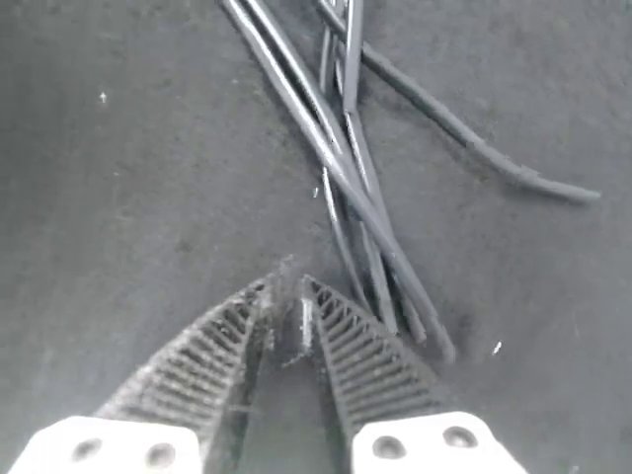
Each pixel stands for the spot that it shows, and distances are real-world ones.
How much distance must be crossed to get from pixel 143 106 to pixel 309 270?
67mm

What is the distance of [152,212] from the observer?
0.418 ft

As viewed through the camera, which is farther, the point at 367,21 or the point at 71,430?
the point at 367,21

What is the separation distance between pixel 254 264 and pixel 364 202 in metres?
0.038

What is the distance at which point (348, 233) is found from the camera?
0.452 ft

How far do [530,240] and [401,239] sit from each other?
0.046 metres

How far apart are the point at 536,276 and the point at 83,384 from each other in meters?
0.143

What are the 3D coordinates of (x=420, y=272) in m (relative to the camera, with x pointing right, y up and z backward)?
(0.035, -0.013, -0.143)

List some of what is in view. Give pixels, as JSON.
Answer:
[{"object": "cords", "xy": [345, 168]}]

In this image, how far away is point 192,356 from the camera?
0.094m

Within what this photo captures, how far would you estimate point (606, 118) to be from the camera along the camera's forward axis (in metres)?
0.159

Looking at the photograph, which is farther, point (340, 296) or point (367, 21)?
point (367, 21)

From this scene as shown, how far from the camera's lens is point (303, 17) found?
138mm

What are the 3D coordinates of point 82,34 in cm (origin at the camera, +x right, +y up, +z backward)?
(-6.3, 5.5, -12.5)

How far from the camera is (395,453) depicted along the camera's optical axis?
0.075 meters

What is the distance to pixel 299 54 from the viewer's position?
136 millimetres

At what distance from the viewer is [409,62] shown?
0.475ft

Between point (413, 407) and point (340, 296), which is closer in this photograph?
point (413, 407)
